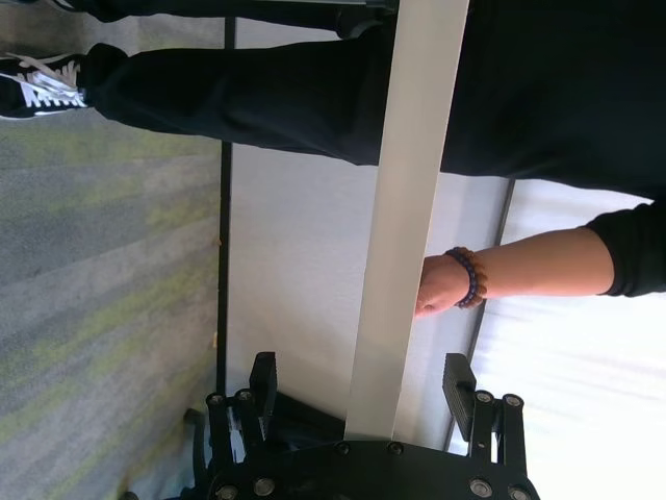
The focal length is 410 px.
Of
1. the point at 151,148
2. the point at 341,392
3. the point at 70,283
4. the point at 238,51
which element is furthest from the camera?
the point at 341,392

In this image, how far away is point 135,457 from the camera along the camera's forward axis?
1.331m

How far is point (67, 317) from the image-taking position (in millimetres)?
971

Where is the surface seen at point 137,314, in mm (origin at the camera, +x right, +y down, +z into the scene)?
(-580, 184, 1214)

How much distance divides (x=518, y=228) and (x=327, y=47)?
899mm

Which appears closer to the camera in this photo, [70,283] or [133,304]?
[70,283]

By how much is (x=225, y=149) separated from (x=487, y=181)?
0.912 metres

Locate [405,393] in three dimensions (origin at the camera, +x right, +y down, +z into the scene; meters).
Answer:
(0.278, 0.541, 1.573)

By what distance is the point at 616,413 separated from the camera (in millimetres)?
1322

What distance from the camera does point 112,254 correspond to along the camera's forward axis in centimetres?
107.7

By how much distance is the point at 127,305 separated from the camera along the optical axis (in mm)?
1164

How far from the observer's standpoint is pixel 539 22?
0.473 metres

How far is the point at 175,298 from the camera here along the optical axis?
4.548 ft

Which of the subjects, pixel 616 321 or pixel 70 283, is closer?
pixel 70 283

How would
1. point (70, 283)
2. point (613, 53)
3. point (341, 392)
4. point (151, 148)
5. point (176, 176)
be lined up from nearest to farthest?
1. point (613, 53)
2. point (70, 283)
3. point (151, 148)
4. point (176, 176)
5. point (341, 392)

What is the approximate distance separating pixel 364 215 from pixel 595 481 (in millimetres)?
1222

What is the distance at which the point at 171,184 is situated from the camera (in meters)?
1.253

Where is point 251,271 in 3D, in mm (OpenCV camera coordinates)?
(-319, 74, 1606)

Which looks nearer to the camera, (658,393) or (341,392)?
(658,393)

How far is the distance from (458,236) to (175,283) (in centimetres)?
95.5

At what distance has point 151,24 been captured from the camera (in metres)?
1.059

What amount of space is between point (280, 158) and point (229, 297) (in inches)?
23.90

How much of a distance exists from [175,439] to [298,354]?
555 mm
